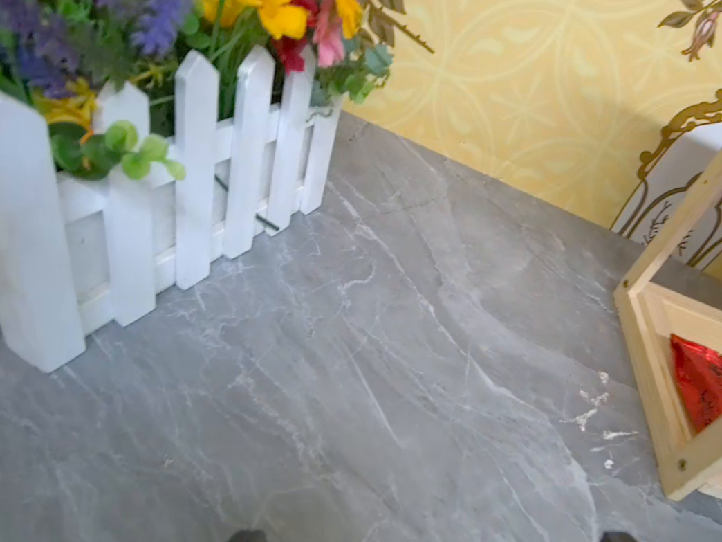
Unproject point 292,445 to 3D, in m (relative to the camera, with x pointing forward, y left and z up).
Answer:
(0.226, 0.032, -0.079)

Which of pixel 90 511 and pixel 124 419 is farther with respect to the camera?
pixel 124 419

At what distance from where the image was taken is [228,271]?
298mm

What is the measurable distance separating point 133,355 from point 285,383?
7.4 cm

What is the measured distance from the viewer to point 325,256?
1.083 ft

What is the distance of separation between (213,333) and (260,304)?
3.3cm

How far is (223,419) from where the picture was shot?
0.751ft

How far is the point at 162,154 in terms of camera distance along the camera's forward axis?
15.6cm

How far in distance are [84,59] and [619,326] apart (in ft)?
1.215

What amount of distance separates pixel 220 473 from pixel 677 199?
19.92 inches

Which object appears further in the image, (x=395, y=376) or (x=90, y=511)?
(x=395, y=376)

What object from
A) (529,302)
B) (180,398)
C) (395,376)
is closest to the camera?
(180,398)

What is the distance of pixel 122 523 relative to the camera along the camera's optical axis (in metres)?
0.190

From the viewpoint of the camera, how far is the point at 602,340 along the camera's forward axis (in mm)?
336

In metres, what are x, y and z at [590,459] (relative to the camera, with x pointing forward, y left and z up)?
(0.255, -0.137, -0.105)

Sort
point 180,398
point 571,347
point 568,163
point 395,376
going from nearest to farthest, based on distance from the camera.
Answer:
point 180,398, point 395,376, point 571,347, point 568,163

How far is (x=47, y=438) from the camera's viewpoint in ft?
0.682

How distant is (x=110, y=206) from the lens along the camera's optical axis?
8.01 inches

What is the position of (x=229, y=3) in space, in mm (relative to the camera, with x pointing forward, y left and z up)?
(208, 53, 104)

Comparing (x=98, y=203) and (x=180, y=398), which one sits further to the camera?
(x=180, y=398)

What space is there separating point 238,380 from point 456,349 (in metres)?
0.135

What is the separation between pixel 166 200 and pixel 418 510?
0.183 metres

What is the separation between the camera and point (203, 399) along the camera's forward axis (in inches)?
9.24
